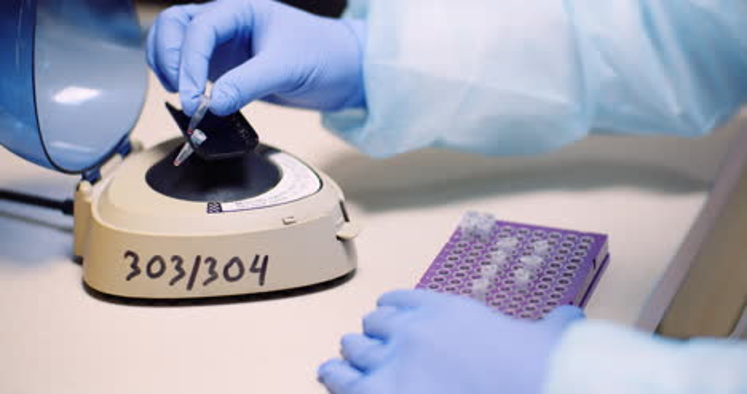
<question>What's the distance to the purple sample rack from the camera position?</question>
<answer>Around 29.8 inches.</answer>
